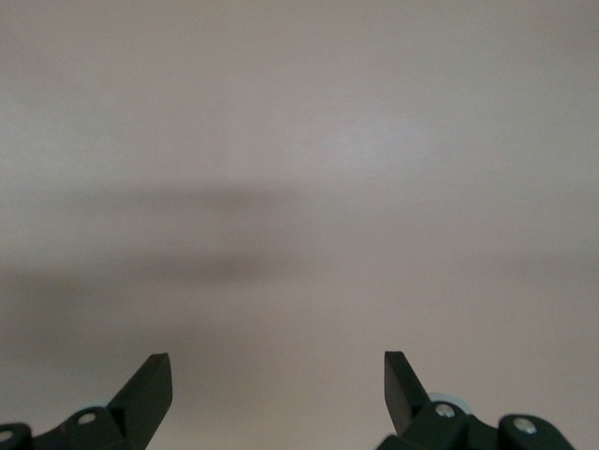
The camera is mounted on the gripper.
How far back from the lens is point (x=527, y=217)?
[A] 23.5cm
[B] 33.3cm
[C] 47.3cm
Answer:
C
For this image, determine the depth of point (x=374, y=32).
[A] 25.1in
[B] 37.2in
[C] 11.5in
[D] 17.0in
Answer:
D
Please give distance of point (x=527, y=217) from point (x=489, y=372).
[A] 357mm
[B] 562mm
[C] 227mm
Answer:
C
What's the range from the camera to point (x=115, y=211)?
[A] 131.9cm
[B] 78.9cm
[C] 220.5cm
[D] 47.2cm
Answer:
D
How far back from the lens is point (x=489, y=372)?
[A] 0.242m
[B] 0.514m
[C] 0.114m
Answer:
B
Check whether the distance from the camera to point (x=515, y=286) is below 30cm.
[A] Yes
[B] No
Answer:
B
